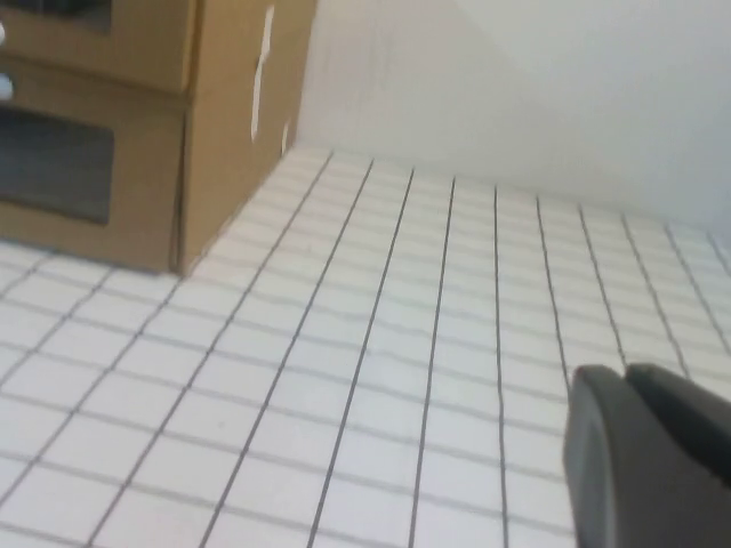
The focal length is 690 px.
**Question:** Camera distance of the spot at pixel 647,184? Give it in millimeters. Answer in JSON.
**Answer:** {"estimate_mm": 735}

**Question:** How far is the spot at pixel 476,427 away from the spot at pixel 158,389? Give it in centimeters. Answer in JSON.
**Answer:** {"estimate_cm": 19.0}

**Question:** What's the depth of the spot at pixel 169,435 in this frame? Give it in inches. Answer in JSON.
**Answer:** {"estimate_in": 14.6}

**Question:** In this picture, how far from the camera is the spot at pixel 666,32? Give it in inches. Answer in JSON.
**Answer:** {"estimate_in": 25.9}

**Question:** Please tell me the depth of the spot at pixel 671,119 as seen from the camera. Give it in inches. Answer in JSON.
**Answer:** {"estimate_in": 27.5}

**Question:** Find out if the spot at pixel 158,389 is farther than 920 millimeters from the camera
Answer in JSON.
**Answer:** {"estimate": false}

